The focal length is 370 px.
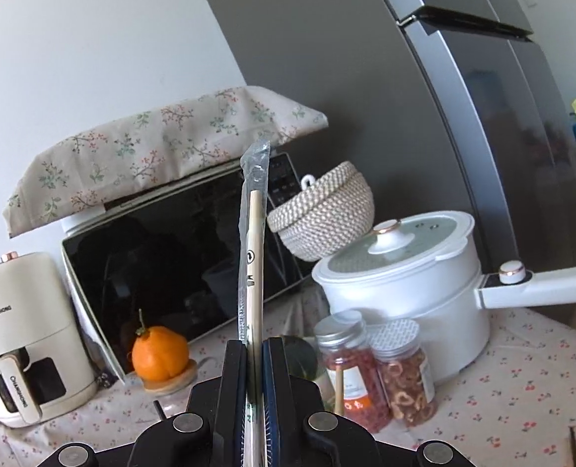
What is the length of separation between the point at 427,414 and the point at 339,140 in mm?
636

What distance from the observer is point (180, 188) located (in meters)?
0.609

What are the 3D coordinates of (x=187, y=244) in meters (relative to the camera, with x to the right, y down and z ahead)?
(-0.169, 0.017, 0.612)

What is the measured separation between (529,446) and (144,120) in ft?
2.281

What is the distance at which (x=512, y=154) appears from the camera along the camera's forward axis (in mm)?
623

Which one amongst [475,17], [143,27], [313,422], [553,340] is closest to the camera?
[313,422]

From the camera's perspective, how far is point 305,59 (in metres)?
0.815

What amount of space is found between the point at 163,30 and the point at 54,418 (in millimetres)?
1042

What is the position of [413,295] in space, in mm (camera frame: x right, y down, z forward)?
(144, 69, 402)

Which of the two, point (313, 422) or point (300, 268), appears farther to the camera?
point (300, 268)

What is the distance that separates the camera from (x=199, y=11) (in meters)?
1.006

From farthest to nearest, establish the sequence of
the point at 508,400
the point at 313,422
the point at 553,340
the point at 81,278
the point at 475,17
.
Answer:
1. the point at 475,17
2. the point at 81,278
3. the point at 553,340
4. the point at 508,400
5. the point at 313,422

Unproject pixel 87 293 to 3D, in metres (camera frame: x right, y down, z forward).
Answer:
(-0.310, 0.092, 0.510)

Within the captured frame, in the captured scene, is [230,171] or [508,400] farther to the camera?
[230,171]

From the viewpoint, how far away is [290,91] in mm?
904

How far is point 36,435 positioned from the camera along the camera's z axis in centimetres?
46.3

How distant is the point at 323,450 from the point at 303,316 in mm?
697

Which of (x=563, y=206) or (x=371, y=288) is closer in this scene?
(x=371, y=288)

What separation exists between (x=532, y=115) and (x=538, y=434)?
2.530ft

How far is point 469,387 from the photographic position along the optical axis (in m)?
0.400

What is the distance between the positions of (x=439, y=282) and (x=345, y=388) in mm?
162

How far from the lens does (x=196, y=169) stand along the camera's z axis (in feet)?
2.018

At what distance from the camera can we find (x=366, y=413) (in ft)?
1.285
